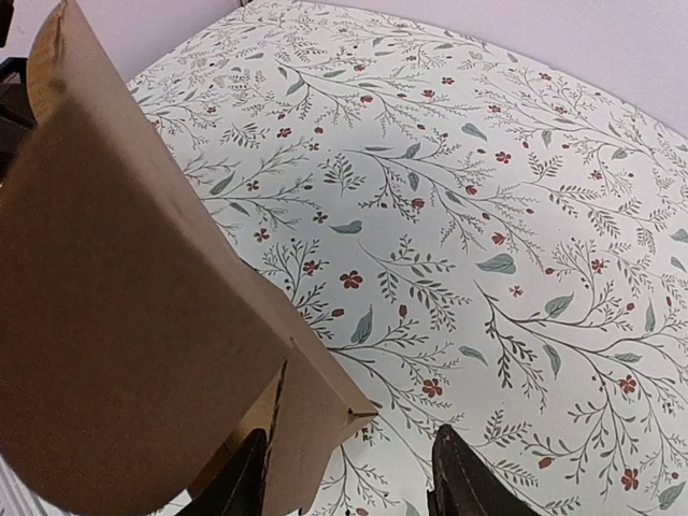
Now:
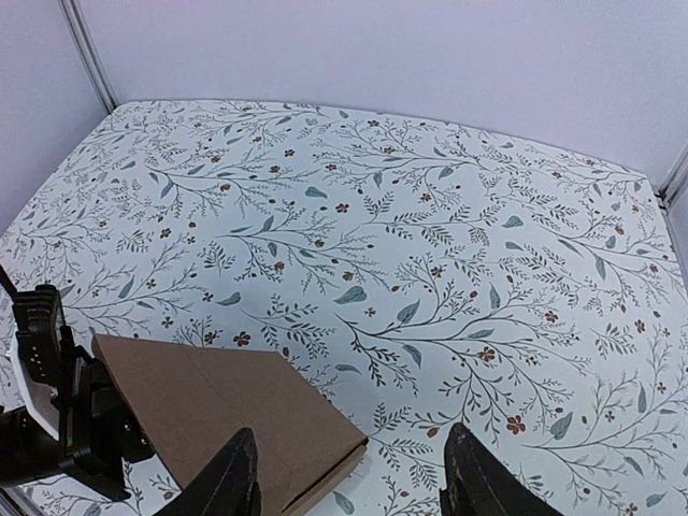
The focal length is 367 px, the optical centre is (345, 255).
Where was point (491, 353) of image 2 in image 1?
[633, 384]
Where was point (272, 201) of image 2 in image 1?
[421, 127]
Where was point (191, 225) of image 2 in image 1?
[318, 130]
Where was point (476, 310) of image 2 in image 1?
[630, 326]
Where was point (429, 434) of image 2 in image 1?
[541, 464]
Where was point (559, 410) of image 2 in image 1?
[675, 475]
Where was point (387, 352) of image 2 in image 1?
[524, 347]
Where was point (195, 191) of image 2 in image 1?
[329, 96]
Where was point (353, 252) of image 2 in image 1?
[509, 211]
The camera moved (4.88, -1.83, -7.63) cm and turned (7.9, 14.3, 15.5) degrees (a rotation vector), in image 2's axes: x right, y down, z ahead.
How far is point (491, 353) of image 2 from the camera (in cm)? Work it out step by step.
In image 1: (633, 384)
Lens distortion: too large to triangulate
Depth by eye ≈ 33.3 cm
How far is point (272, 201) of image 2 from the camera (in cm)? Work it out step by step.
In image 1: (421, 127)
Lens distortion: too large to triangulate
Depth by eye ≈ 46.8 cm
